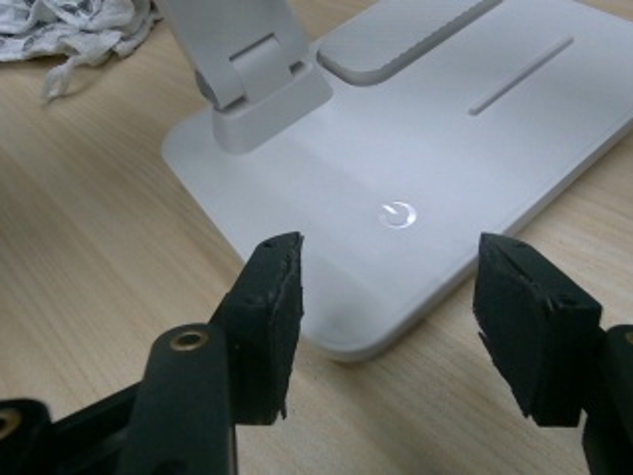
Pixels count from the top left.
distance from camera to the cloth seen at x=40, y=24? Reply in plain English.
The depth is 0.287 m.
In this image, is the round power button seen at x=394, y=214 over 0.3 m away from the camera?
no
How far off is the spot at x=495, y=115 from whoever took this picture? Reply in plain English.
Approximately 0.152 m.
